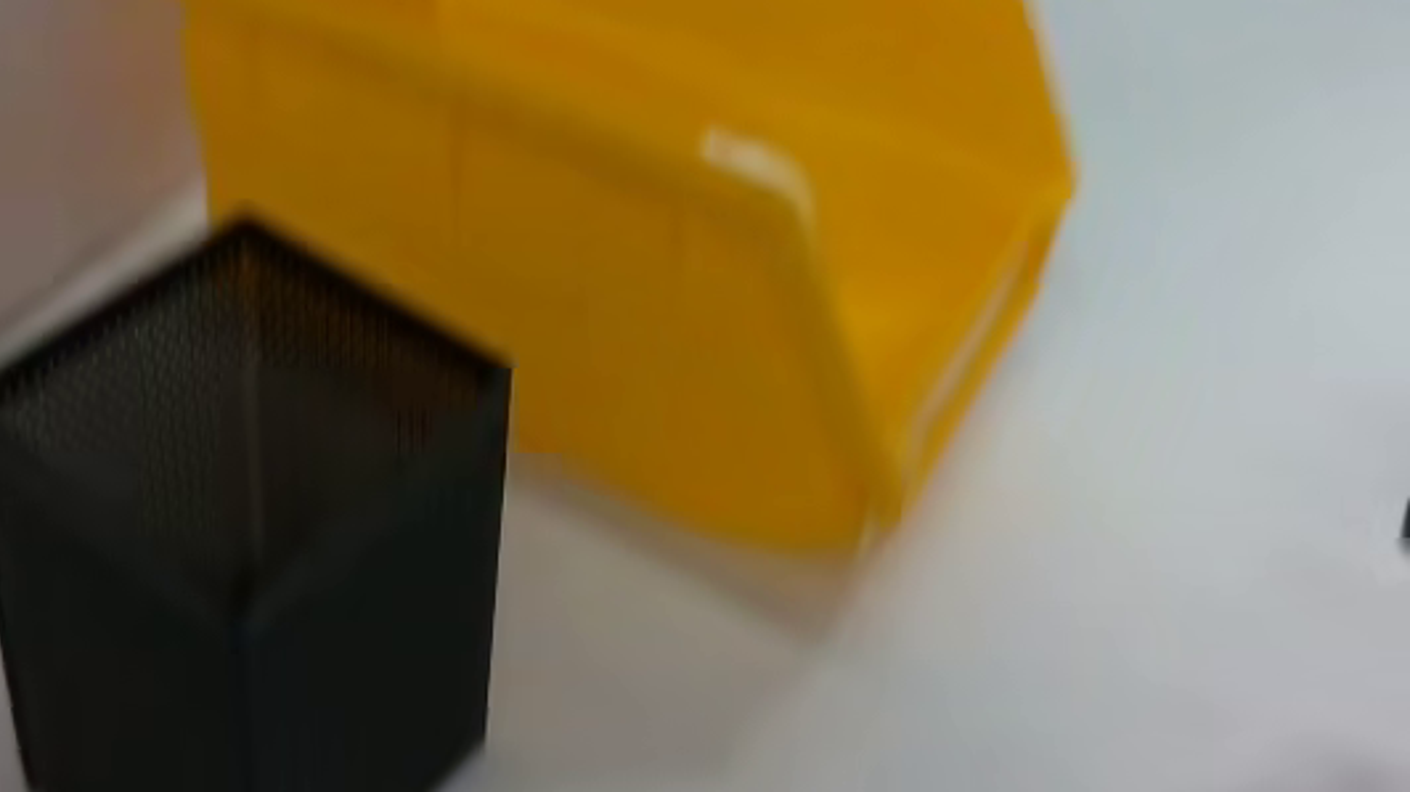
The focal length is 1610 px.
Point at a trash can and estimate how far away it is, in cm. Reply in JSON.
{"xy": [616, 210], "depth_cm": 36.7}
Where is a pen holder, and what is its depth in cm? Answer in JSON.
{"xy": [247, 557], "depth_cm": 26.3}
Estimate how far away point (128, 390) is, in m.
0.308
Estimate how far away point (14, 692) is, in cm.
32.6
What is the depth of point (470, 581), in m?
0.322
